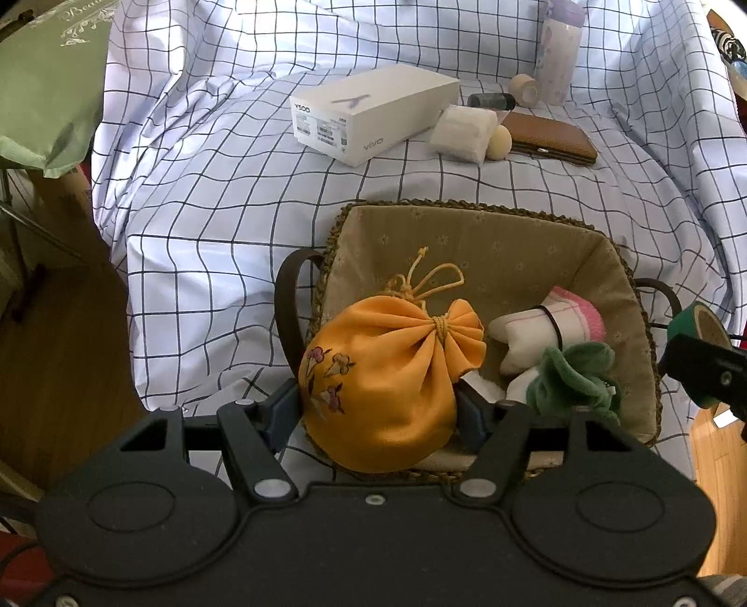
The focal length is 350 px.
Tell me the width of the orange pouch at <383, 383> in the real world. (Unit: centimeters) 8.8 cm or so.
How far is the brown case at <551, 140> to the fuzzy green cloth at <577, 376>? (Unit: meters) roughly 0.282 m
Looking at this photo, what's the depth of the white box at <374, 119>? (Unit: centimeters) About 28.4 cm.
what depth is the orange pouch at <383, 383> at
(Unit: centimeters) The camera is 12.0 cm from the orange pouch at <383, 383>.
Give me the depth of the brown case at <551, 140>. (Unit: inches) Its depth is about 12.6 in.
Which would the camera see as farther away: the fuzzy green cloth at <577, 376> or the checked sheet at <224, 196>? The checked sheet, I'd say.
